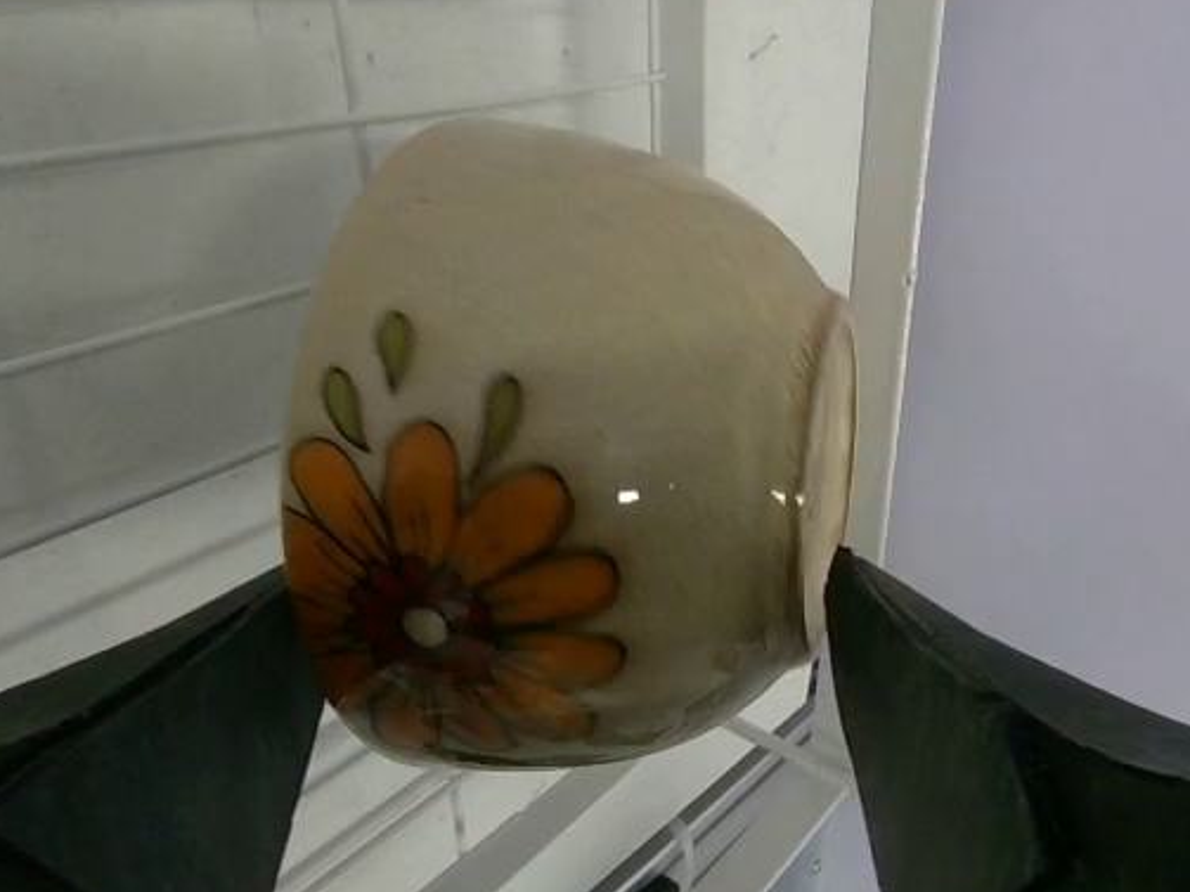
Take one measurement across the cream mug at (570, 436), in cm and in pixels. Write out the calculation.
Physical size ≈ 8.8 cm
Opposite edges: (524, 765), (612, 144)
Apparent size = sqrt((612 - 524)^2 + (765 - 144)^2) = 627 px
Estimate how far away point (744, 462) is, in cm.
11.4
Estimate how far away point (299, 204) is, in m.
0.205
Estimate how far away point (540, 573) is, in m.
0.112
